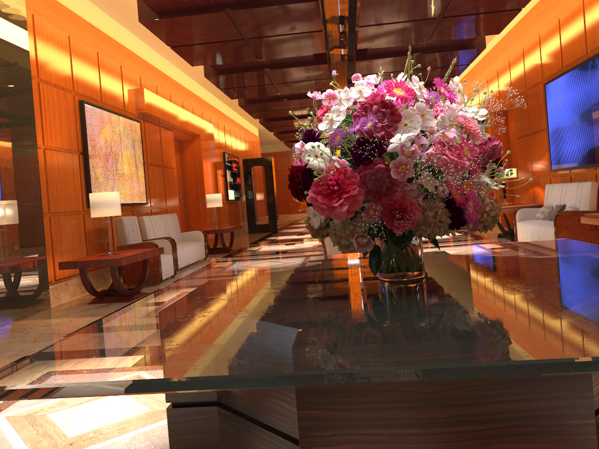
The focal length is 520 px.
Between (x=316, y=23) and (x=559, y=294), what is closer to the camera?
(x=559, y=294)

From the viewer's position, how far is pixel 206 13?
241 inches

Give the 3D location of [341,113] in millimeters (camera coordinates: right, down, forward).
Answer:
(109, -235, 1349)

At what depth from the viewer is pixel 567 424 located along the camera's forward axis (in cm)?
90

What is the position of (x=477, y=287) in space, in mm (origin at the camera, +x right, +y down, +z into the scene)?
(461, 218, 1341)

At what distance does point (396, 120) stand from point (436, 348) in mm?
672

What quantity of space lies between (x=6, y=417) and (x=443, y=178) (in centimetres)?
260

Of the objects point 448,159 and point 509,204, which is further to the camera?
point 509,204

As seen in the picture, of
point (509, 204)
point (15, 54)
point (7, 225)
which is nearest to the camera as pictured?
point (7, 225)

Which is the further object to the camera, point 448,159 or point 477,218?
point 477,218

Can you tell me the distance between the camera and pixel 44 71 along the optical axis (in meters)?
6.23

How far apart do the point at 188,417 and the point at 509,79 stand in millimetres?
10448

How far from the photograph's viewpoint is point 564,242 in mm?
2152

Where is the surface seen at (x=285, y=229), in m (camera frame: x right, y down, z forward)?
(-0.50, 0.90, 18.20)

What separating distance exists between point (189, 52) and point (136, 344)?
23.3 feet

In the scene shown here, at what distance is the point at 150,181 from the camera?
30.7 feet

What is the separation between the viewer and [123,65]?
340 inches

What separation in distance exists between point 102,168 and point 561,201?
21.8 ft

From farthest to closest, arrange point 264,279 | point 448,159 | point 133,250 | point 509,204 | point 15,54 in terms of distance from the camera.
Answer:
point 509,204 → point 133,250 → point 15,54 → point 264,279 → point 448,159

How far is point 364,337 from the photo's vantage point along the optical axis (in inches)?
37.8

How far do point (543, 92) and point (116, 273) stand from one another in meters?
7.30

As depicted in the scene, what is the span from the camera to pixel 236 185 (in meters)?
16.5

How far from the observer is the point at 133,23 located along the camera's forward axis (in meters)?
8.69
